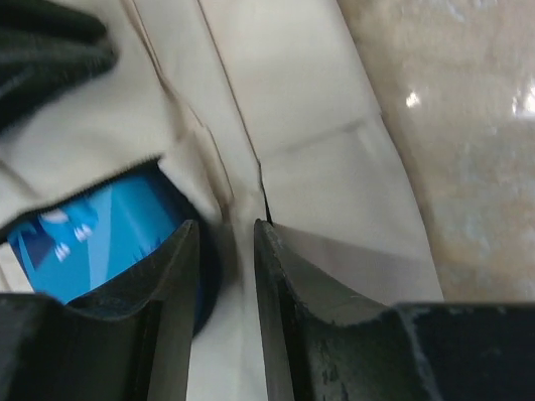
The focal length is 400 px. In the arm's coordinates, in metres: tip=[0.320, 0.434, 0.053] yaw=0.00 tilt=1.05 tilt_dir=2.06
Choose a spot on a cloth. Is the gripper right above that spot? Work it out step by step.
Cloth: pixel (301, 54)
Spot straight below the gripper: (251, 225)
Error right in the picture: about 0.025 m
Error up in the picture: about 0.065 m
Picture right, in the arm's axes = (cos(yaw), sin(yaw)) = (cos(0.00), sin(0.00)) = (1.000, 0.000)
Picture up, in the arm's axes = (-sin(yaw), cos(yaw)) = (0.000, 1.000)
Move = error right * picture right + error up * picture up = 0.025 * (1.000, 0.000) + 0.065 * (0.000, 1.000) = (0.025, 0.065) m
Target = tip + move = (0.320, 0.434) + (0.025, 0.065) = (0.345, 0.499) m
Length of the move = sqrt(0.025^2 + 0.065^2) = 0.070 m
Lined up (within 0.02 m)? 0.070 >= 0.02, so no
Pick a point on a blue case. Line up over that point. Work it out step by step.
Blue case: pixel (91, 237)
Spot straight below the gripper: (251, 225)
Error right in the picture: about -0.059 m
Error up in the picture: about -0.006 m
Picture right, in the arm's axes = (cos(yaw), sin(yaw)) = (cos(0.00), sin(0.00)) = (1.000, 0.000)
Picture up, in the arm's axes = (-sin(yaw), cos(yaw)) = (0.000, 1.000)
Move = error right * picture right + error up * picture up = -0.059 * (1.000, 0.000) + (-0.006) * (0.000, 1.000) = (-0.059, -0.006) m
Target = tip + move = (0.320, 0.434) + (-0.059, -0.006) = (0.261, 0.428) m
Length of the move = sqrt((-0.059)^2 + (-0.006)^2) = 0.059 m
Lined up before the move (within 0.02 m)? 0.059 >= 0.02, so no
